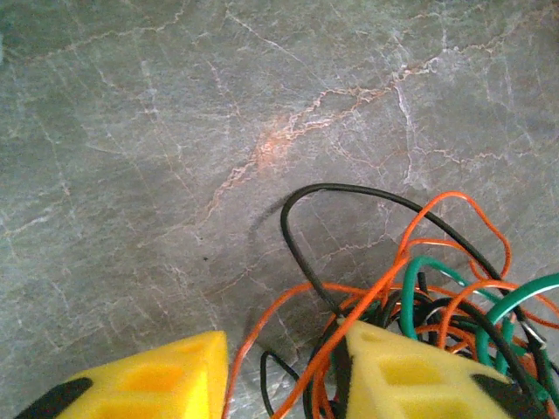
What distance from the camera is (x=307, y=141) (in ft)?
0.403

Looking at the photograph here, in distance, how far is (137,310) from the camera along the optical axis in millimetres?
102

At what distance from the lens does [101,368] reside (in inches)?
2.66

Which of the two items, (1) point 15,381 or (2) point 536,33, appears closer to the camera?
(1) point 15,381

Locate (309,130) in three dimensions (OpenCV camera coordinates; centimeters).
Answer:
(1.2, -2.9, 12.3)

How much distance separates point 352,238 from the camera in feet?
0.434

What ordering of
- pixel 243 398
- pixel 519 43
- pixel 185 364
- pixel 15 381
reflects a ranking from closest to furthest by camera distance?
pixel 185 364
pixel 15 381
pixel 243 398
pixel 519 43

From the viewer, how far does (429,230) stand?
0.486ft

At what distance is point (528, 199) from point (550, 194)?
0.063 feet

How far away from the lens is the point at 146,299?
0.103m

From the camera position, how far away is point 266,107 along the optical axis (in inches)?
4.57

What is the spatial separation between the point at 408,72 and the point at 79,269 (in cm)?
13.9

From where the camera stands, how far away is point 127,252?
100 mm

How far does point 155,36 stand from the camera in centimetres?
10.1

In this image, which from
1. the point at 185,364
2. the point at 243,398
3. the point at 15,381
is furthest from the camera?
the point at 243,398

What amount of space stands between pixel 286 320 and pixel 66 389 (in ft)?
0.244

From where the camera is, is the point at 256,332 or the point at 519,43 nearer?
the point at 256,332

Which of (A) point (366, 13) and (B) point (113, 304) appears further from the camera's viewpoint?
(A) point (366, 13)

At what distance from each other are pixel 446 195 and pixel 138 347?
135mm

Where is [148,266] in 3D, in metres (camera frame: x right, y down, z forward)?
(-0.038, 0.017, 0.103)

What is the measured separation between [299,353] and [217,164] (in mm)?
74

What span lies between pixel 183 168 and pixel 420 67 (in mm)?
107

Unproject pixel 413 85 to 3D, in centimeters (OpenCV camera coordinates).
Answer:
(5.7, -5.2, 14.2)
